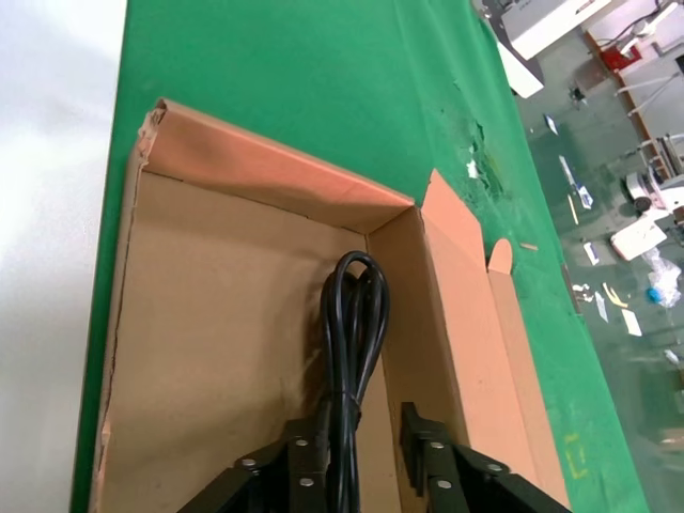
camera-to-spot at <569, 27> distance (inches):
101
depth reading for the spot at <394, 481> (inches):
10
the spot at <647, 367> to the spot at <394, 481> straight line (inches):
141
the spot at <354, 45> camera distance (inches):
17
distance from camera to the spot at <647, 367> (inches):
120
